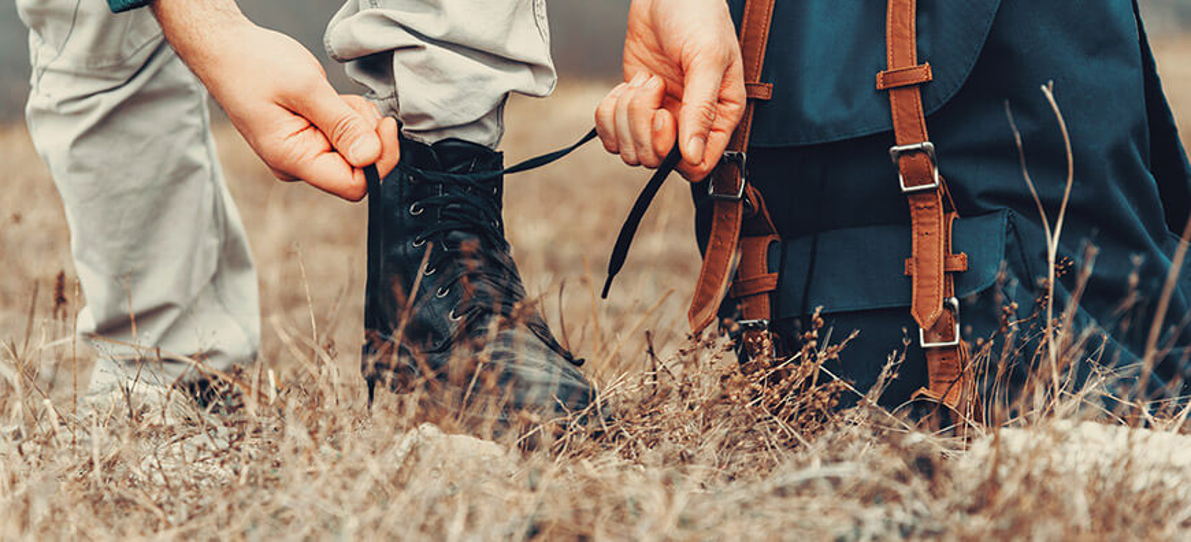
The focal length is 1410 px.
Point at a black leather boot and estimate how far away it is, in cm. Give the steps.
Position in the image: (456, 290)
Edges: (401, 140), (508, 411)
Span in the image = sqrt((508 - 401)**2 + (411 - 140)**2) = 291 px
Physical span ~ 19.5 cm
Depth = focal length * physical span / span in the image = 1410 * 19.5 / 291 = 94.5 cm
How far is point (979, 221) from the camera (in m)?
0.926
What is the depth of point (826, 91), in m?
0.945
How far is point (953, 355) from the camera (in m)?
0.919
